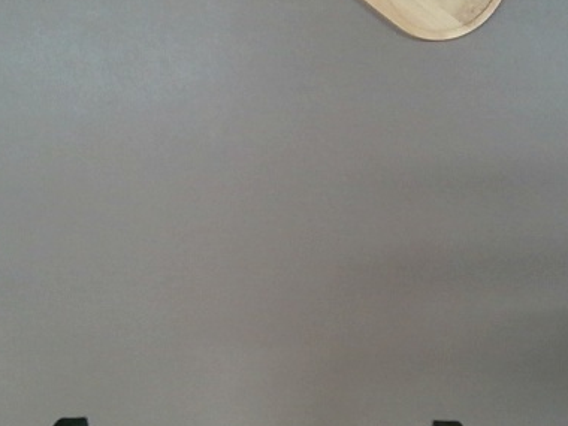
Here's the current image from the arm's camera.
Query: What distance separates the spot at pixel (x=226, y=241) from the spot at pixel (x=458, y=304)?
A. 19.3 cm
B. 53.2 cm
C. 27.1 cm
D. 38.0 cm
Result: C.
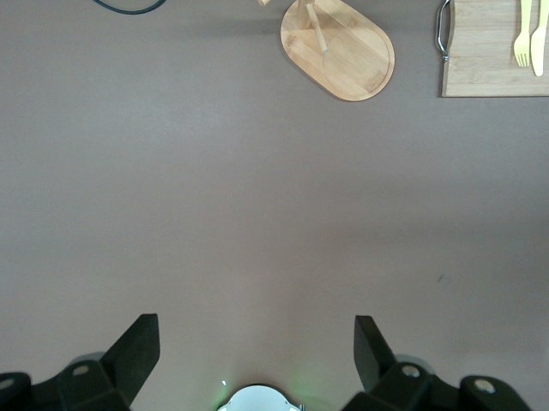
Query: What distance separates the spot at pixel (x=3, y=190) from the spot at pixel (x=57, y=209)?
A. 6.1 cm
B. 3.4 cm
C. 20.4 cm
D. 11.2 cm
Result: D.
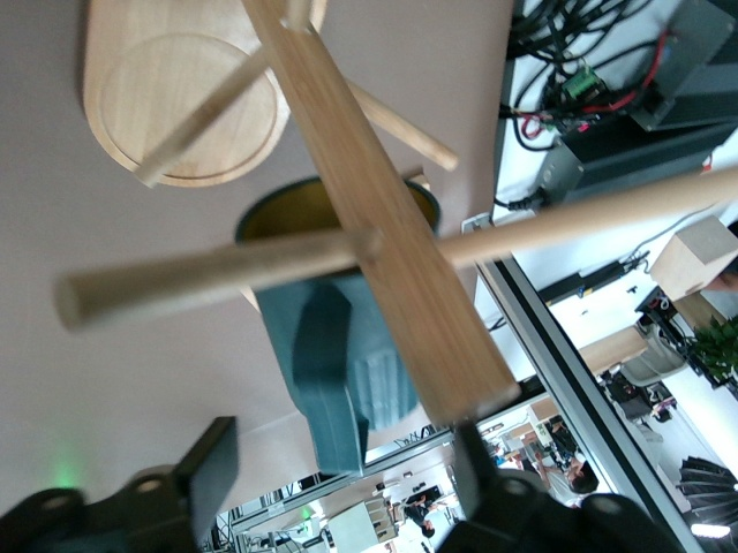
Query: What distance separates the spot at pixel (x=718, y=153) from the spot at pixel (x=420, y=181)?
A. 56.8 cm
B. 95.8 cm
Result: A.
